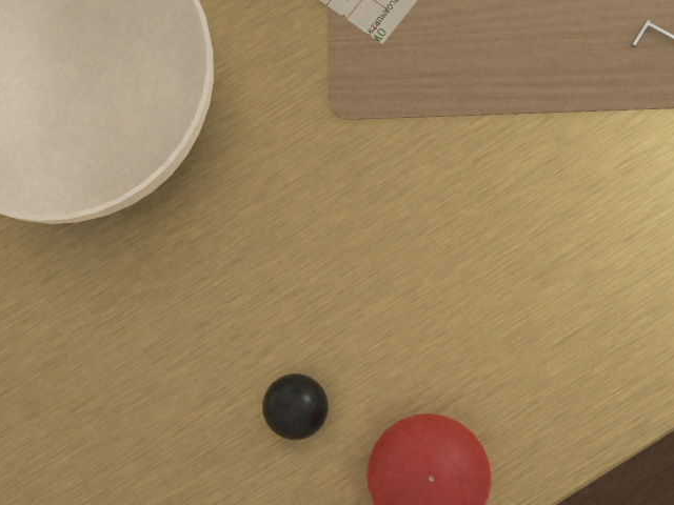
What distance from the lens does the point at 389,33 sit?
25.04 inches

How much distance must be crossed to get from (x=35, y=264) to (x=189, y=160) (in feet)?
0.398

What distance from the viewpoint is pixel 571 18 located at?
631 millimetres

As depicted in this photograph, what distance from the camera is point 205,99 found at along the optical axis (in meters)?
0.553

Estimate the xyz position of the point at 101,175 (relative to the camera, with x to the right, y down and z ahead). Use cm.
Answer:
(-15.4, -5.1, 62.3)

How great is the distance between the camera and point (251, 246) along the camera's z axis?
0.616 metres

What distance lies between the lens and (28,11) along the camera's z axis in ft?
2.051

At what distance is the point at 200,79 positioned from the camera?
0.599 metres

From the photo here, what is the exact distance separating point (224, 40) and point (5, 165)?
16.6 cm

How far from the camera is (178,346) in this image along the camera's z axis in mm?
606

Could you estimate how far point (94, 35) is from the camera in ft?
2.103

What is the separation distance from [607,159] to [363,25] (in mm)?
180

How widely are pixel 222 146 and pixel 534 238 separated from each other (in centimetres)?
20.9

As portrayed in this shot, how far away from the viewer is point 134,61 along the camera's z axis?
0.639 meters

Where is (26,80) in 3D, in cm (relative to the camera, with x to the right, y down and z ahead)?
(-20.8, -11.5, 63.8)

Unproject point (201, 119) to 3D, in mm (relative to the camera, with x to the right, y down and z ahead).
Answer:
(-79, -78, 558)
